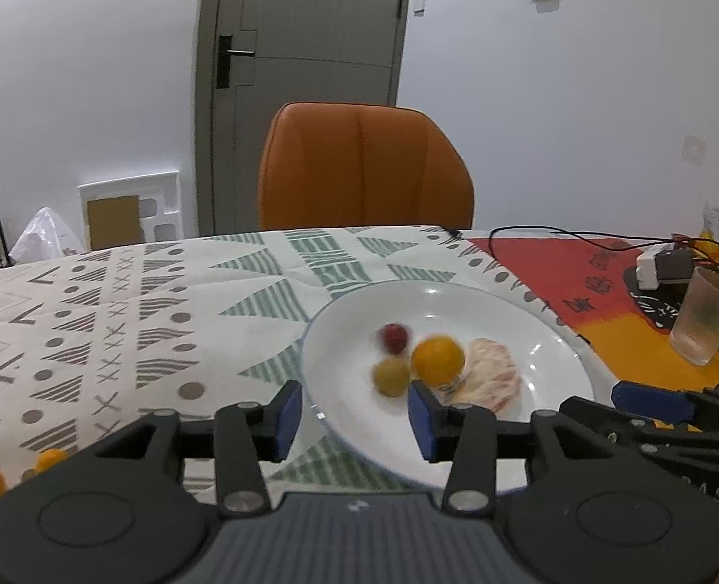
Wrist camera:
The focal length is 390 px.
The plate located at (556,361) and the spot at pixel (463,55) sit about 126.9cm from each other.
The camera's distance to the spot at pixel (463,55) is greater than its distance to the spot at pixel (599,78) by 44.9cm.
Going straight from the spot at pixel (138,140) to the spot at pixel (599,78) covers 160.1cm.
Looking through the camera, the plate located at (556,361) is about 26.6cm away.
Of the spot at pixel (324,469) and the spot at pixel (464,451), the camera is closer to the spot at pixel (464,451).
The spot at pixel (138,140) sits 128.9cm from the camera.
The segment joining the spot at pixel (324,469) and the spot at pixel (214,43) has a length of 158.2cm.
